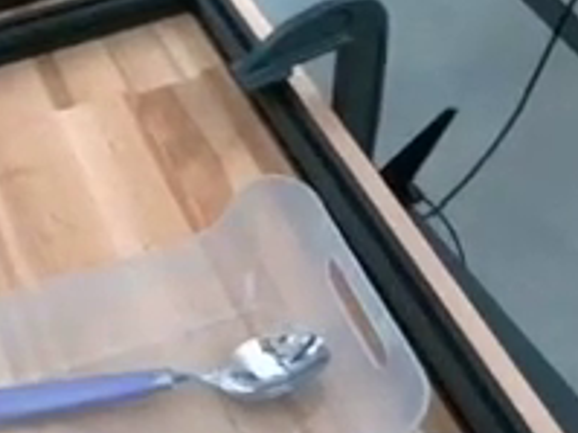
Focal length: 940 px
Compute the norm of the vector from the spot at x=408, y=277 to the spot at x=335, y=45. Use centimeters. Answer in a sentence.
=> As the crow flies, the spot at x=408, y=277 to the spot at x=335, y=45 is 16.6 centimeters.
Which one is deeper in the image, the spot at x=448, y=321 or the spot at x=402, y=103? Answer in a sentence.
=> Of the spot at x=402, y=103 and the spot at x=448, y=321, the more remote from the camera is the spot at x=402, y=103.
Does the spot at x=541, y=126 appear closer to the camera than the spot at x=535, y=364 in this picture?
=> no
